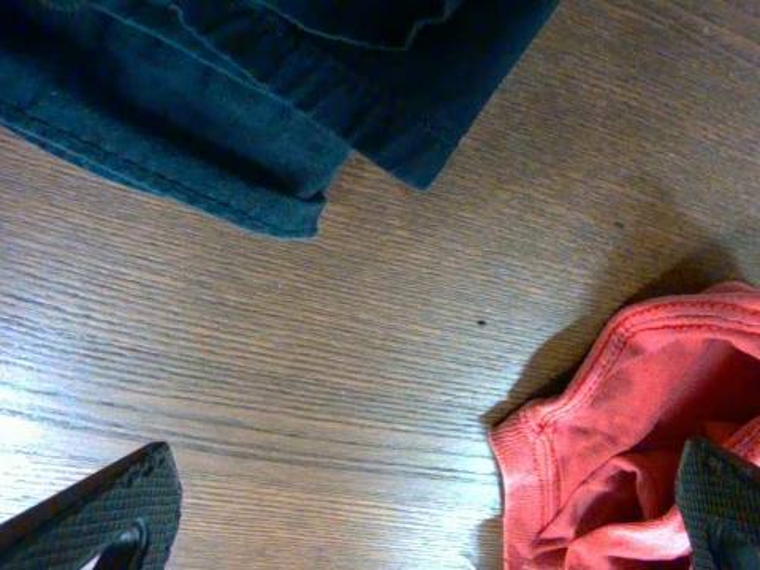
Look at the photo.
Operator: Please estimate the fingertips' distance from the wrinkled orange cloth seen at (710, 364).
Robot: 12 cm
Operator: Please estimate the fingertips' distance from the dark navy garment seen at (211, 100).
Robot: 8 cm
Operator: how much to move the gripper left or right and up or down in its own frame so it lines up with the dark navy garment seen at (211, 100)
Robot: left 4 cm; up 6 cm
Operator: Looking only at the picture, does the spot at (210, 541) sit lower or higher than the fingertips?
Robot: lower
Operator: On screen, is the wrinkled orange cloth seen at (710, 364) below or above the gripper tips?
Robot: above
